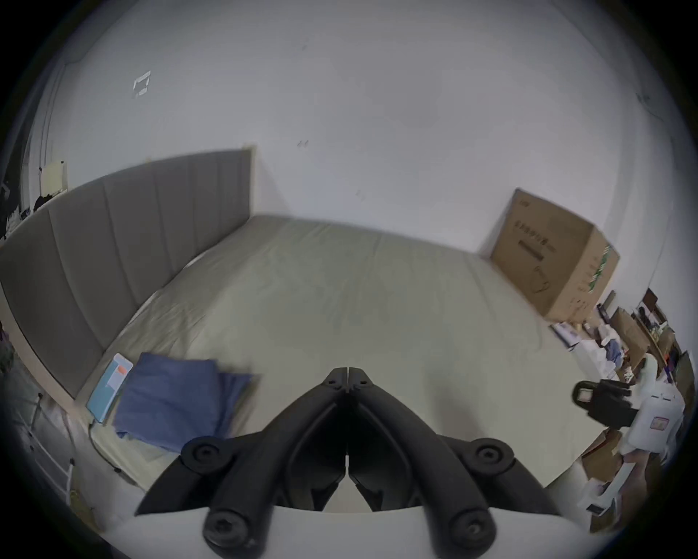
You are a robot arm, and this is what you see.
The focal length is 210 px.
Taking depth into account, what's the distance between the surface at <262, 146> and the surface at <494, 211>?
1357 mm.

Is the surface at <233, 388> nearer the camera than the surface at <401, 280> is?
Yes.

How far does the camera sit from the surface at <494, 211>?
1002 mm.

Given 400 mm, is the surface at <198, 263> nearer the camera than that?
No.

